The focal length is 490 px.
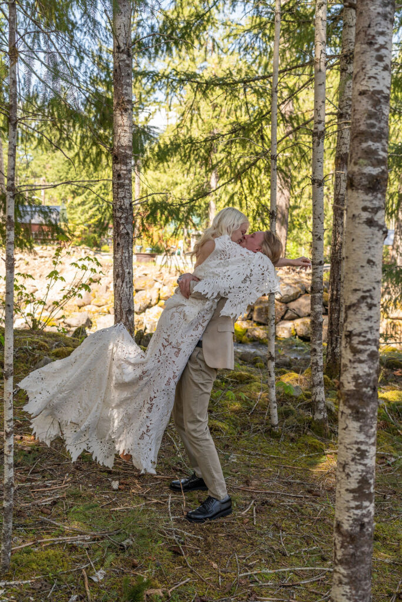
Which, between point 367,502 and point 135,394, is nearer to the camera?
point 367,502

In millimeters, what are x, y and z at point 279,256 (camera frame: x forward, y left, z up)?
(3521, -566, 325)

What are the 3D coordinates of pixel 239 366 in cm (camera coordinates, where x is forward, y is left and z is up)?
(743, -59, -100)

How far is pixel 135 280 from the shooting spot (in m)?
16.3

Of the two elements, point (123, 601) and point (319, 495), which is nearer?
point (123, 601)

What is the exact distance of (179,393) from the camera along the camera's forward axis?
3.51 metres

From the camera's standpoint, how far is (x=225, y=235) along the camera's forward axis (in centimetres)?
332

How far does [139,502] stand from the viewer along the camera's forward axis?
3396 mm

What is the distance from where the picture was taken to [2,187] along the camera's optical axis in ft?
15.0

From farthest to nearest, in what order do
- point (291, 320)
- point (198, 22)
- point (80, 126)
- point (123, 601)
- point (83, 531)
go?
point (291, 320) → point (198, 22) → point (80, 126) → point (83, 531) → point (123, 601)

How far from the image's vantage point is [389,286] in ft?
26.4

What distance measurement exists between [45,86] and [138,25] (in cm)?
278

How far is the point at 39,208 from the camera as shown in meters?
5.21

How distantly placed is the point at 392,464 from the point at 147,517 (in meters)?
2.70

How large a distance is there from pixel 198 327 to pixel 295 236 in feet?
76.1

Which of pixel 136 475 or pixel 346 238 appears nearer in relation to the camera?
pixel 346 238

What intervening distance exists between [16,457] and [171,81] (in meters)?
5.34

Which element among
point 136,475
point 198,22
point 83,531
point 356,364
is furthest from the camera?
point 198,22

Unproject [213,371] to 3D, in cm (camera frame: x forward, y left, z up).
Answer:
(329, -8, -48)

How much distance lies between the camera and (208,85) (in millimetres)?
6789

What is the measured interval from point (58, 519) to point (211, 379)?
1289mm

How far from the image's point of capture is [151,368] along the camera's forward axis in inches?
131

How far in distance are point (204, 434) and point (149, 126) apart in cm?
407
